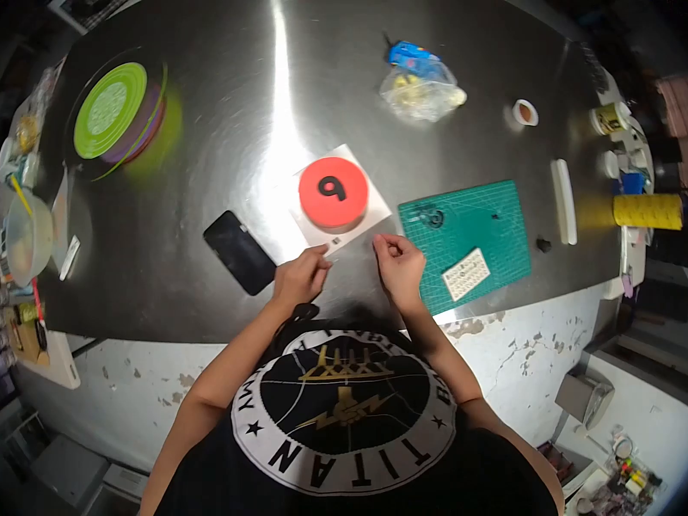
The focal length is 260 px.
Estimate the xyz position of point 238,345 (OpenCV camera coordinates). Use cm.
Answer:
(-15.7, 13.0, 35.5)

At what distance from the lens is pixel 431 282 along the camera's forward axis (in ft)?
1.578

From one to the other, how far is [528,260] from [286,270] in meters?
0.534

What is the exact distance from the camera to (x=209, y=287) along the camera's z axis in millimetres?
421

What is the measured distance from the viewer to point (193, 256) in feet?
1.386

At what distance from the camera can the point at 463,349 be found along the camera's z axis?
1426 mm

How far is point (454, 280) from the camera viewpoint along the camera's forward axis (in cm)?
48.1

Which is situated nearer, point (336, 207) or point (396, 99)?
point (336, 207)

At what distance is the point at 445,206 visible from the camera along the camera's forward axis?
1.566 ft

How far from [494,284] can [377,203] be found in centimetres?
31.2

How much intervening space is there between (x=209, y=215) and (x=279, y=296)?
19.5cm

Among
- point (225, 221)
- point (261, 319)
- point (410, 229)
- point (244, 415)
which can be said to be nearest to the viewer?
point (244, 415)

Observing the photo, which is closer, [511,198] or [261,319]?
[261,319]

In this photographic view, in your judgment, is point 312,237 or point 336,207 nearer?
point 336,207

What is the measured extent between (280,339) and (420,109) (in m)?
0.477

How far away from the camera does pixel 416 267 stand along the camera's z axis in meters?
0.391

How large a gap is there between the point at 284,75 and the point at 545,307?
2.575 m

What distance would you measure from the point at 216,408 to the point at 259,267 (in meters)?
0.242

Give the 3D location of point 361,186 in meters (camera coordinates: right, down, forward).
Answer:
(0.027, -0.110, 0.398)

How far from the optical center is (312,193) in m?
0.389

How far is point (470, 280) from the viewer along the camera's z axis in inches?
19.22

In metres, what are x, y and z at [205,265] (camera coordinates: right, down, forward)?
(-0.245, 0.012, 0.423)

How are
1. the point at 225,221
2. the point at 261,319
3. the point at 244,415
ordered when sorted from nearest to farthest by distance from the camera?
the point at 244,415
the point at 261,319
the point at 225,221
